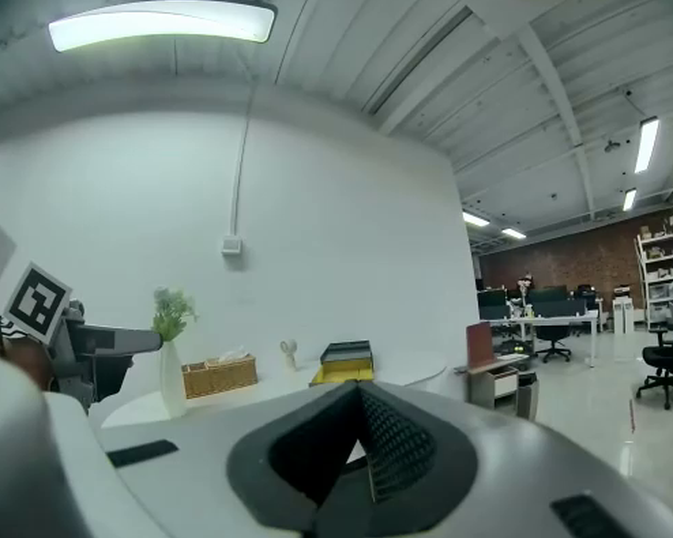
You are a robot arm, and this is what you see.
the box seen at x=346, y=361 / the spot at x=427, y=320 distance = 2.9 feet.
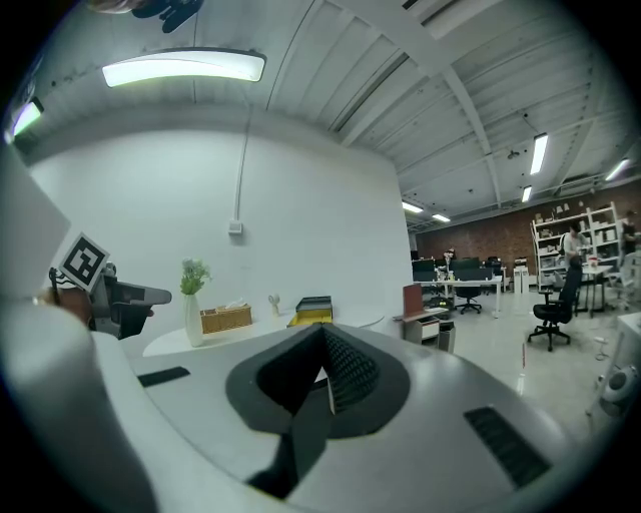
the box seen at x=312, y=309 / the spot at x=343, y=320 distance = 0.6 feet.
